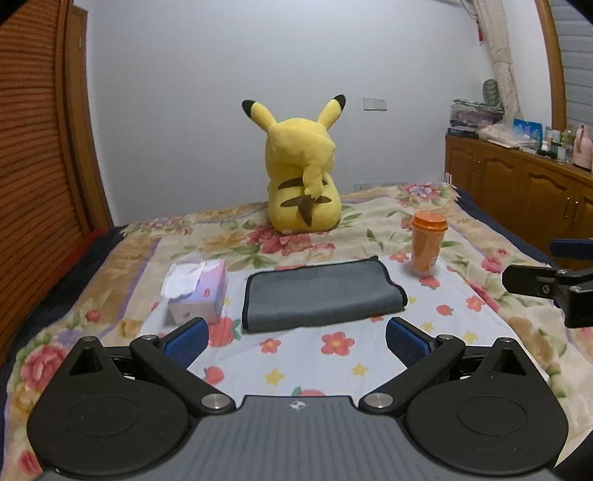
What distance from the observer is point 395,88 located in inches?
63.04

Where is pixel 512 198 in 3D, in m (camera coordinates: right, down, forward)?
(1.252, -0.344, 1.248)

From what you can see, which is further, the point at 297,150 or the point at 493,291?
the point at 297,150

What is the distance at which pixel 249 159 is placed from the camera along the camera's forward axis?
174.1cm

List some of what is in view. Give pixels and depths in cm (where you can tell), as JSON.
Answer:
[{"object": "wooden wardrobe", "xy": [33, 166]}, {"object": "grey towel", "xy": [320, 293], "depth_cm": 54.6}, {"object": "tissue box", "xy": [196, 292], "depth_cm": 49.0}, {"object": "orange lidded cup", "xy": [426, 242], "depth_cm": 55.2}, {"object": "yellow plush toy", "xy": [302, 170], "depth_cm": 80.3}, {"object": "cabinet", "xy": [519, 184], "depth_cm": 115.8}]

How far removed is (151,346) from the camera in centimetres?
8.5

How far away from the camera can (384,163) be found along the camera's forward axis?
1.874 metres

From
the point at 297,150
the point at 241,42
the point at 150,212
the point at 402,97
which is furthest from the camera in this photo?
the point at 150,212

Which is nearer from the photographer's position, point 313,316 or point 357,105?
point 313,316

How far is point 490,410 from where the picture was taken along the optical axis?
47mm

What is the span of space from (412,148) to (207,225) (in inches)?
63.23

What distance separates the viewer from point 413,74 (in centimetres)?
154.6

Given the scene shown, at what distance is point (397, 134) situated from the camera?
5.813 ft

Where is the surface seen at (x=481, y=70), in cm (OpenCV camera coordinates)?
(149.4, -153.5, 149.2)

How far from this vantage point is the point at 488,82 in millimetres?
1467

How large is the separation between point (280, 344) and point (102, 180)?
1.947 m

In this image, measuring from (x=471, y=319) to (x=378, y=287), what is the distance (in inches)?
8.03

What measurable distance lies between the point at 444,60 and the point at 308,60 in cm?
107.2
